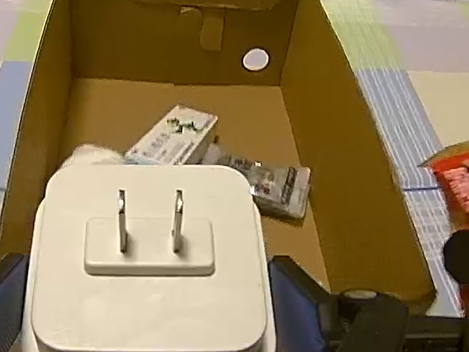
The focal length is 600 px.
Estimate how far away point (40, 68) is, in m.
0.385
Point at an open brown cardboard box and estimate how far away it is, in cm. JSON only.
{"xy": [356, 127], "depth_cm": 37.1}
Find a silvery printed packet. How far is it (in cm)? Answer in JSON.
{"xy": [277, 181], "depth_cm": 44.9}
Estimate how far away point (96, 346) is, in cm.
11.1
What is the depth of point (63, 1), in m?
0.475
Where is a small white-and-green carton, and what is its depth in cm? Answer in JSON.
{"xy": [172, 135], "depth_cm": 44.4}
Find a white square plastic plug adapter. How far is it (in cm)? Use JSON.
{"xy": [148, 291], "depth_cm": 12.1}
